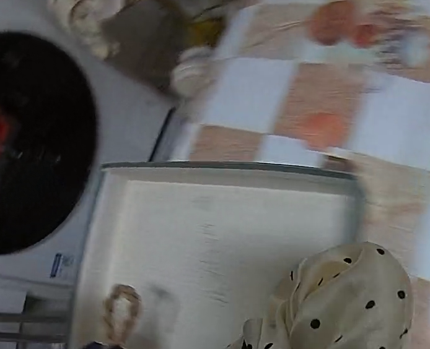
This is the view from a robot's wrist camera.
(1) Say the depth of the box at pixel x=237, y=224. Measure in cm. No need to be exact. Number only.
Solution: 26
(2) Say the depth of the spot at pixel x=398, y=167. Measure in cm. No need to be exact. Number only.
Solution: 22
(3) Say the depth of the spot at pixel x=285, y=255. Measure in cm. No need to be exact. Number only.
Solution: 24
(4) Say the depth of the spot at pixel x=251, y=226. Measure in cm. No need to be exact. Number only.
Solution: 26
